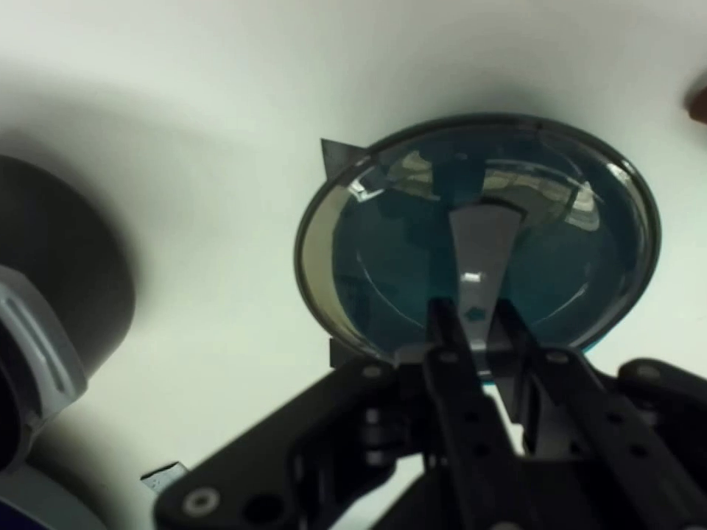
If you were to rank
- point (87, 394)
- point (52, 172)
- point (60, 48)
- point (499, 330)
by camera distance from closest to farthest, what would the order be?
point (499, 330) → point (60, 48) → point (52, 172) → point (87, 394)

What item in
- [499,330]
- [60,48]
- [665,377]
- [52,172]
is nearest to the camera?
[665,377]

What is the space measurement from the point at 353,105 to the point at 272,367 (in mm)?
148

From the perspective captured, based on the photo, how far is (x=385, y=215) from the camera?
0.177 meters

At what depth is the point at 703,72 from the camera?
7.14 inches

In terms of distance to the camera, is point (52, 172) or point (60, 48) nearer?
point (60, 48)

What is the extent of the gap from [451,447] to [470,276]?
0.269 feet

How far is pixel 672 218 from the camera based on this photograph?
0.688 feet

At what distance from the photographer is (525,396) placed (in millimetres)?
130

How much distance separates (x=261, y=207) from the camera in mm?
237

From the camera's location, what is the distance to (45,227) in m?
0.205

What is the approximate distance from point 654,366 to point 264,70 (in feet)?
0.537

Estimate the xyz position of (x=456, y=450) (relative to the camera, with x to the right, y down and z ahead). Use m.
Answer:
(0.017, 0.031, 0.088)

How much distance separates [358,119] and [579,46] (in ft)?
0.269

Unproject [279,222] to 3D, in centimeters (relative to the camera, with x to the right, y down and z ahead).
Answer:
(-3.3, -1.9, 24.0)

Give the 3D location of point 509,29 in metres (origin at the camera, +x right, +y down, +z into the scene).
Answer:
(0.054, -0.081, 0.184)

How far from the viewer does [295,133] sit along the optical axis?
21.6 cm

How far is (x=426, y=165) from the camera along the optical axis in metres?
0.166

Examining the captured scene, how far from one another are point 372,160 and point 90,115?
0.430 ft

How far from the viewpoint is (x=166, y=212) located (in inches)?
9.64

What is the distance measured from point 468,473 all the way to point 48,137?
0.746 ft

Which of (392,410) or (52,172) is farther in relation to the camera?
(52,172)

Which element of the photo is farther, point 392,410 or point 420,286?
point 420,286
